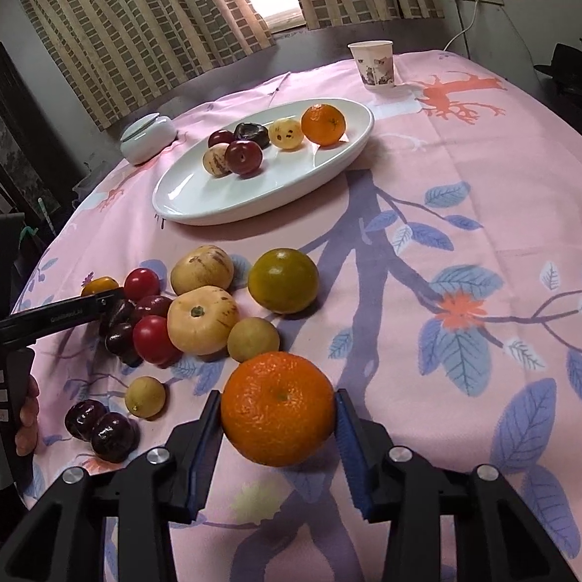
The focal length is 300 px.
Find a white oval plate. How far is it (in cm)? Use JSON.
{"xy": [187, 196], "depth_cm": 31.5}
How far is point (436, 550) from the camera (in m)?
0.042
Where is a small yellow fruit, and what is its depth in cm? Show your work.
Pixel: (253, 336)
Endpoints: (227, 345), (276, 329)
Span in the image = √((276 - 227)² + (345 - 329)²) = 52 px
Real span ≈ 2.8 cm
Depth = focal length × real span / span in the image = 300 × 2.8 / 52 = 16.2 cm
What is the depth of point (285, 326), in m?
0.180
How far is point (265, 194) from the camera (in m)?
0.209
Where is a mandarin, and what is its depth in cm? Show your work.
Pixel: (277, 398)
Endpoints: (220, 409), (334, 409)
Span in the image = 334 - 220 = 114 px
Real span ≈ 4.3 cm
Depth = focal length × real span / span in the image = 300 × 4.3 / 114 = 11.3 cm
